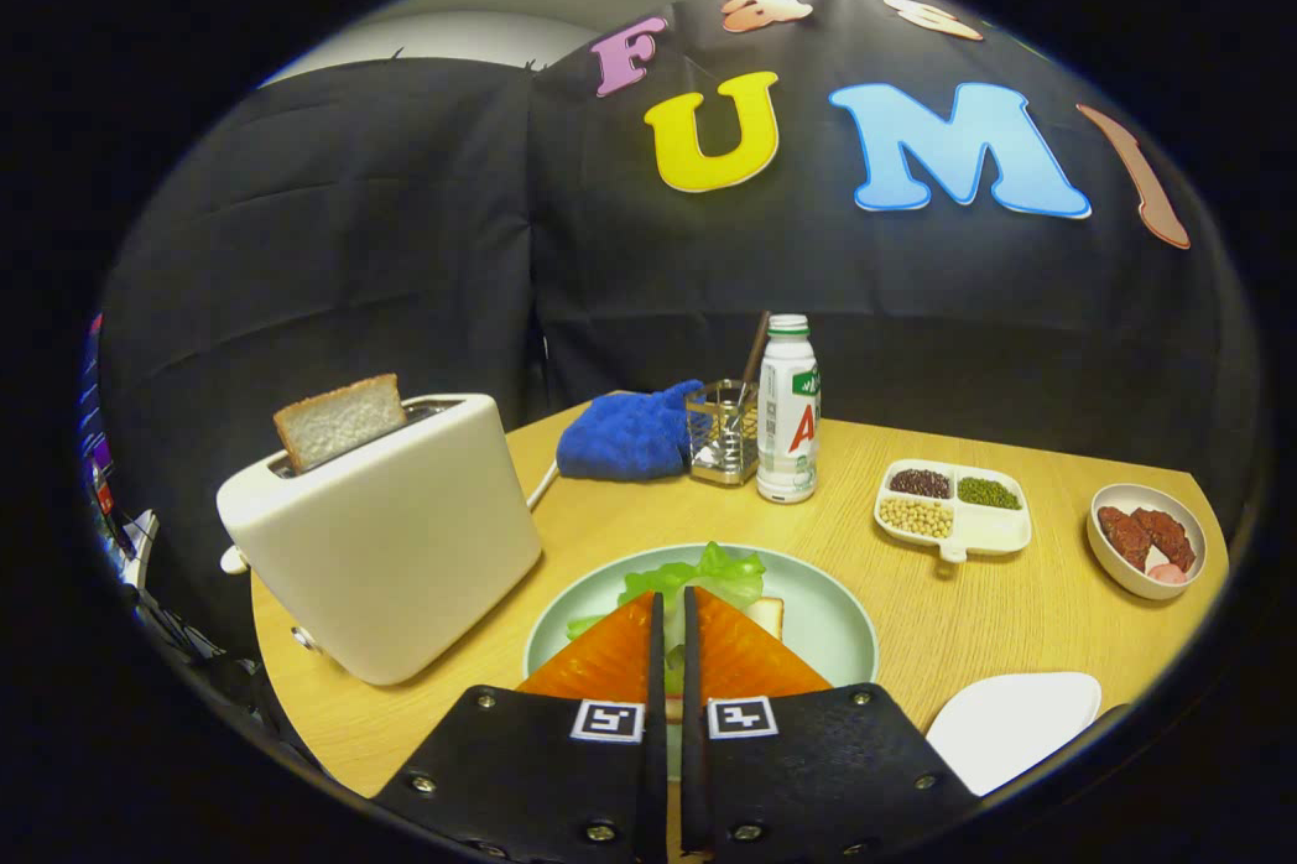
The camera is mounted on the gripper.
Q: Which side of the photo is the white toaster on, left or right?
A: Left.
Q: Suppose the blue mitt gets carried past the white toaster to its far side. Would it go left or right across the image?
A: Left.
